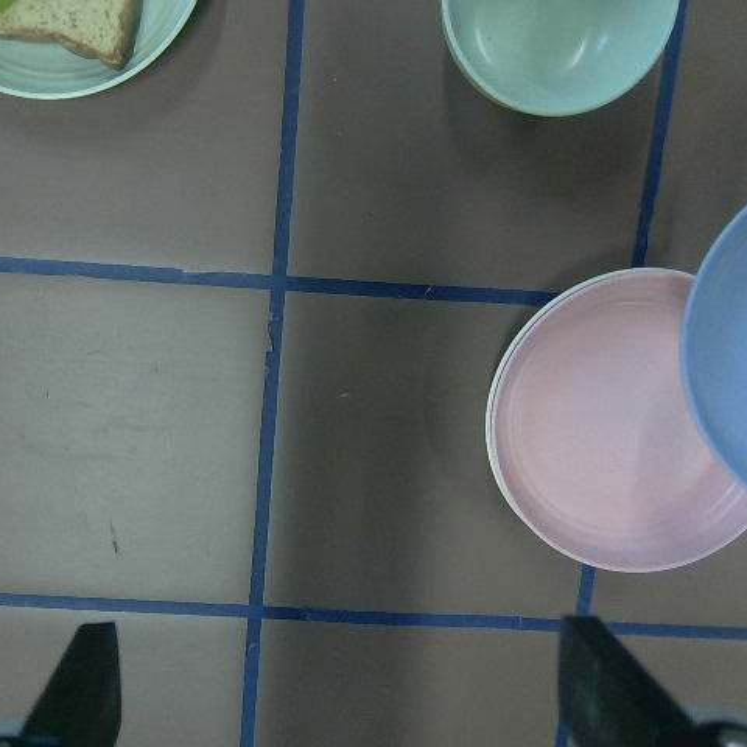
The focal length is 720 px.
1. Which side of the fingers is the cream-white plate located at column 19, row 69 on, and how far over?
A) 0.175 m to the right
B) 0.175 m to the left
B)
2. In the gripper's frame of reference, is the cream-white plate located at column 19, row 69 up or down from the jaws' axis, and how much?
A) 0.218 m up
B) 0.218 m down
A)
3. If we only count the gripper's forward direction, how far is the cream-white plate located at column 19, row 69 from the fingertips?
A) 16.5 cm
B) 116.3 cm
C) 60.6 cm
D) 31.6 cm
D)
